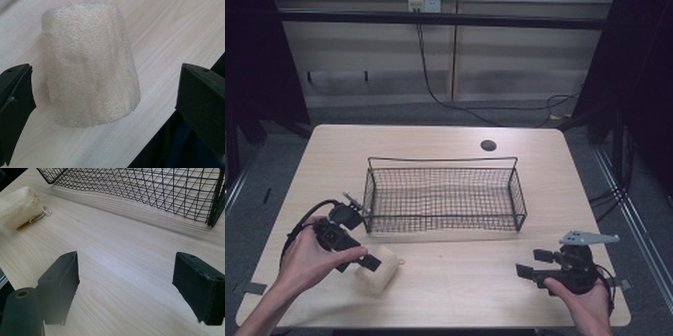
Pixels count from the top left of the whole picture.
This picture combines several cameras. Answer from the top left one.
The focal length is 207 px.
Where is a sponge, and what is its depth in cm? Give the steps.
Location: (88, 66)
Opposite edges: (75, 4), (101, 123)
Size in the image = √((101 − 75)² + (123 − 4)²) = 122 px
Real size ≈ 7.4 cm
Depth = focal length × real size ÷ size in the image = 207 × 7.4 ÷ 122 = 12.6 cm
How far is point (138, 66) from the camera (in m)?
0.203
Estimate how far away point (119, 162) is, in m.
0.197
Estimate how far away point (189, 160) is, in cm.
27.8
